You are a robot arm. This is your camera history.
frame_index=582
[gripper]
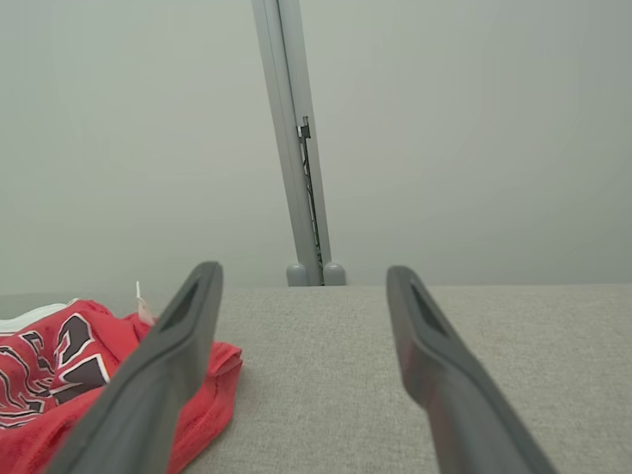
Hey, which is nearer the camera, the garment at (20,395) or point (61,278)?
the garment at (20,395)

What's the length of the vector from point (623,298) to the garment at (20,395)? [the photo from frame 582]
It's about 0.478 m.

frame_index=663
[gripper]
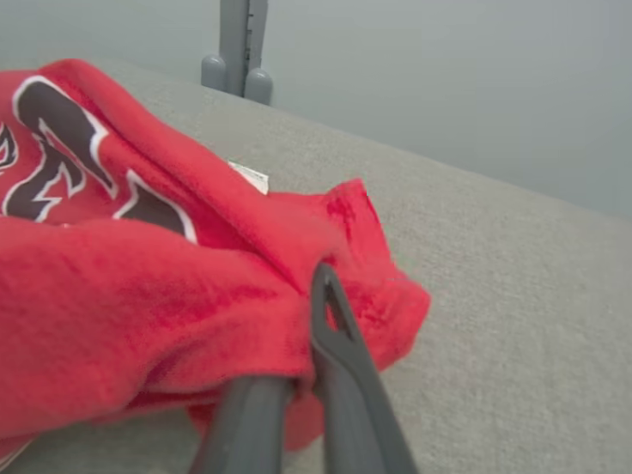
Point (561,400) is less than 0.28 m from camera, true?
yes

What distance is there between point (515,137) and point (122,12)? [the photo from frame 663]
I get 0.576 m.

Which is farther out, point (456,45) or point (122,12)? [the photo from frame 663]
I think point (122,12).

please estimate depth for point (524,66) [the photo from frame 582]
0.567 m from the camera.

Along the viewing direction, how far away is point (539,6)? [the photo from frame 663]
Depth: 0.465 m.

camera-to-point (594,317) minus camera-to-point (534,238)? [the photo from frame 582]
About -0.317 m.

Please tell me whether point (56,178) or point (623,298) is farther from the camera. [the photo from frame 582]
Probably point (56,178).

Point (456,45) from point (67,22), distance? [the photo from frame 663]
Looks like 0.567 m.

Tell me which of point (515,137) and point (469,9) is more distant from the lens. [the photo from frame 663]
Point (515,137) is further.

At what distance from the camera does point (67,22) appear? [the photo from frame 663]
About 0.635 m.

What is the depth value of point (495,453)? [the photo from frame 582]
I'd say 0.063 m.

